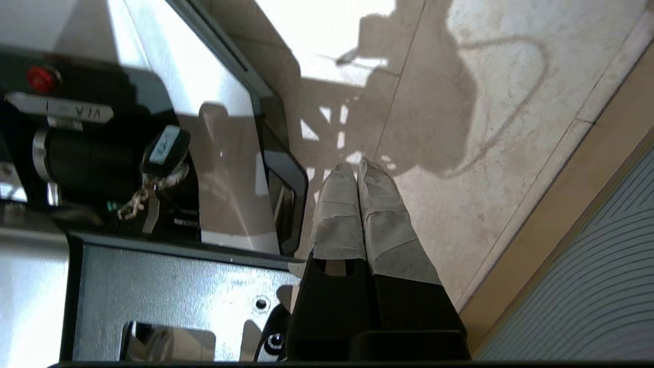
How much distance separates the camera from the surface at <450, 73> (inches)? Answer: 22.9 in, roughly.
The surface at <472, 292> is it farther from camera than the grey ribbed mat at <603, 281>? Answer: yes
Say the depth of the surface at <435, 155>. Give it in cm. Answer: I'd estimate 66.7 cm.
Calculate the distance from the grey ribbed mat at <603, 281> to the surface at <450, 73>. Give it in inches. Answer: It comes to 17.2 in.
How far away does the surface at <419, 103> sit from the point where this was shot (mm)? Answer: Approximately 612 mm.
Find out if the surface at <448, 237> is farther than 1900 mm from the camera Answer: no
